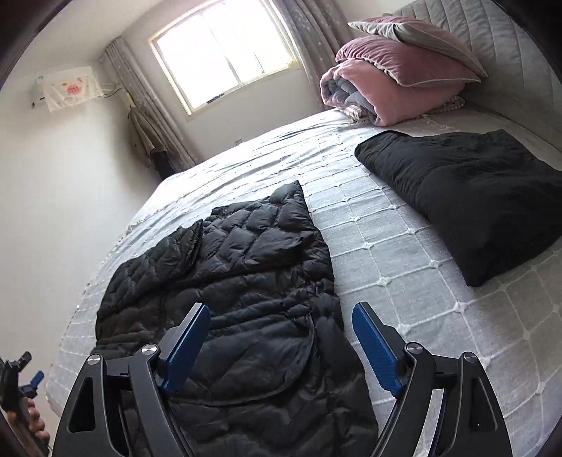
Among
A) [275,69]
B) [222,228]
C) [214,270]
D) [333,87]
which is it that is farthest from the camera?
[275,69]

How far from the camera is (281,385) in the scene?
167mm

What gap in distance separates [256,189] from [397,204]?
1.344 ft

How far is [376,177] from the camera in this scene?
433 mm

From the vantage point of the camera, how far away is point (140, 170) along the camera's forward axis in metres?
1.876

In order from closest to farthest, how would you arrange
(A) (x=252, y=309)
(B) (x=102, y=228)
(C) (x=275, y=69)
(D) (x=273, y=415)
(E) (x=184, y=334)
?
(E) (x=184, y=334)
(D) (x=273, y=415)
(A) (x=252, y=309)
(B) (x=102, y=228)
(C) (x=275, y=69)

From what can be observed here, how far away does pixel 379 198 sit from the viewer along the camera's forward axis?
37.4cm

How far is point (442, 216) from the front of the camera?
0.207m

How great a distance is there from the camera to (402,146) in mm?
323

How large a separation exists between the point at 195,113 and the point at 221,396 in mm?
2597

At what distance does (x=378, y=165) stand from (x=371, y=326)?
1.249ft

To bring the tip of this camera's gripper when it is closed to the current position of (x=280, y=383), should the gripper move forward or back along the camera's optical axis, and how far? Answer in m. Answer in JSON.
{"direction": "forward", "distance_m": 0.039}

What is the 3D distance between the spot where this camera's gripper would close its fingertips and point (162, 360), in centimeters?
8.1

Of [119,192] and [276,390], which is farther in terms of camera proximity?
[119,192]

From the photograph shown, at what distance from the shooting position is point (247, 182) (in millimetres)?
692

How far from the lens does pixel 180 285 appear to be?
1.215 feet

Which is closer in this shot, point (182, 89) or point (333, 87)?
point (333, 87)

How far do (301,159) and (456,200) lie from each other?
0.557 m

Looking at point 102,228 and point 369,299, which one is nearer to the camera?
point 369,299

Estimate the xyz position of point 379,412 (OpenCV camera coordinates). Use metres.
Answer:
(0.088, 0.153, 0.135)

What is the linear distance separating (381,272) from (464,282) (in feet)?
0.379

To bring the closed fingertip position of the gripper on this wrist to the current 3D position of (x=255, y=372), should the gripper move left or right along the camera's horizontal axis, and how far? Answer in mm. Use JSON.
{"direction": "left", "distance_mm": 29}

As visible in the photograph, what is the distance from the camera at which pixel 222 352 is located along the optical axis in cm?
21.7

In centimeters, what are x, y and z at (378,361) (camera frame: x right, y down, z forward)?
(4.2, 5.1, 7.7)

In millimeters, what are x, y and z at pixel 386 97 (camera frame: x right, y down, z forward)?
(373, -533, 574)

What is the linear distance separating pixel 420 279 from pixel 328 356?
149 millimetres

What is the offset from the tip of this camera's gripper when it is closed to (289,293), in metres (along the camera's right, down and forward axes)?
(0.007, 0.025, 0.139)
